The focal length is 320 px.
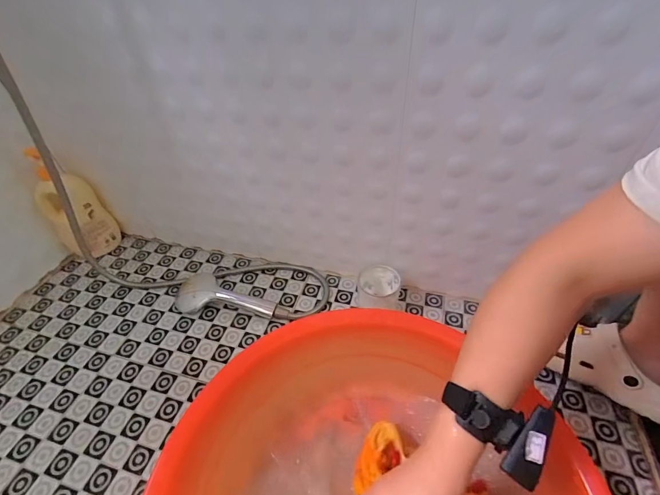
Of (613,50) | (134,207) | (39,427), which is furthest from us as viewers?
(134,207)

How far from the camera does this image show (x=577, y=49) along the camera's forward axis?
1.144 ft

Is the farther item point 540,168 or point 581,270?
point 540,168

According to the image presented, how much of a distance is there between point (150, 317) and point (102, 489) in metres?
0.286

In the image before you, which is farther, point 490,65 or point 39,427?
point 39,427

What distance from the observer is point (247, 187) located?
0.597m

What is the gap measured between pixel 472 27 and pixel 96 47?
0.522m

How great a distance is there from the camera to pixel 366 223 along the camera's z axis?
0.592m

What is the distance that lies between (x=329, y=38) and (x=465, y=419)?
0.431m

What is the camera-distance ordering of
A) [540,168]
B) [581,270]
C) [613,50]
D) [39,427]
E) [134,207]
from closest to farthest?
[581,270] → [613,50] → [540,168] → [39,427] → [134,207]

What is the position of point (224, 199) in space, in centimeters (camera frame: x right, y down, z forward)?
(-20.8, -9.5, 63.8)

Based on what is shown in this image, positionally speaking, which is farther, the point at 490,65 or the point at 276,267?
the point at 276,267

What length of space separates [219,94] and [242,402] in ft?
1.467

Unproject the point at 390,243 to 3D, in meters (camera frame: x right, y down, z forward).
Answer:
(0.114, -0.007, 0.608)

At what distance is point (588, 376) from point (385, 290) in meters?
0.339

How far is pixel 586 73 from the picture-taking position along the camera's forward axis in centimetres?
36.1

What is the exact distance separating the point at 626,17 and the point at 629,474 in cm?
55.7

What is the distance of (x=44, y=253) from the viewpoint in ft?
2.351

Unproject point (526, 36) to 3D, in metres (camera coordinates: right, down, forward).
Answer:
(0.214, -0.230, 0.353)

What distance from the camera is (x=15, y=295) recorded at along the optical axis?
2.252ft

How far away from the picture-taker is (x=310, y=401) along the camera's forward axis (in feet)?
1.671

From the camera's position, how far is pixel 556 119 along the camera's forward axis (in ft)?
1.302

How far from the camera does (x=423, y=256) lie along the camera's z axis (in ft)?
1.983
